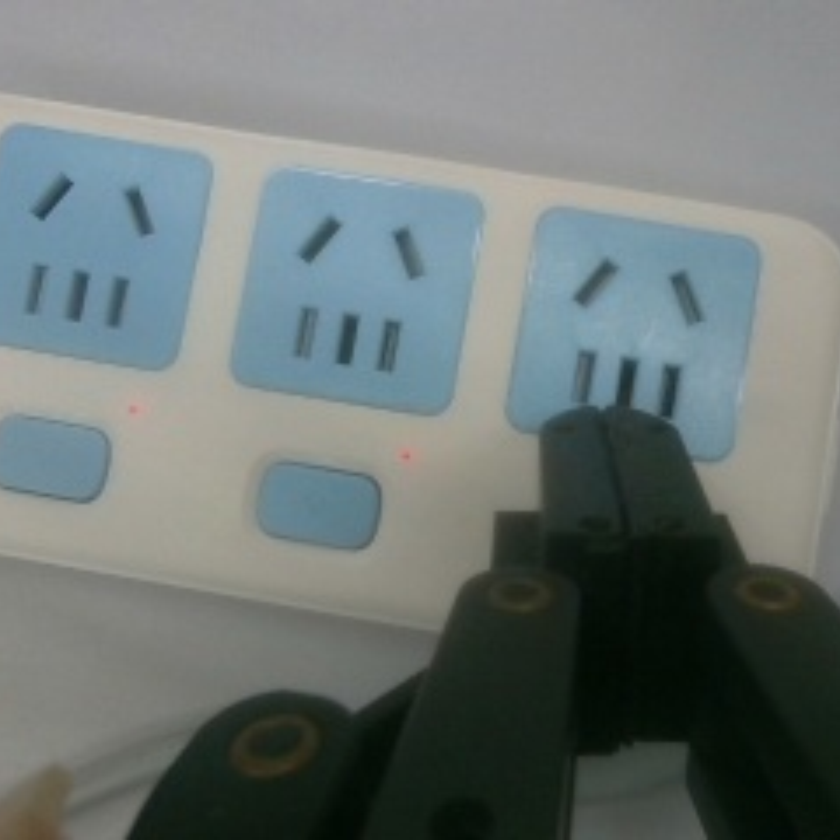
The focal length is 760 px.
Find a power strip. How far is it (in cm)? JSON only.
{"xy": [194, 351], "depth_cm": 11.4}
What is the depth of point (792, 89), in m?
0.144
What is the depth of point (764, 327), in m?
0.113
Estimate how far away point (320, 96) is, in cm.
14.5
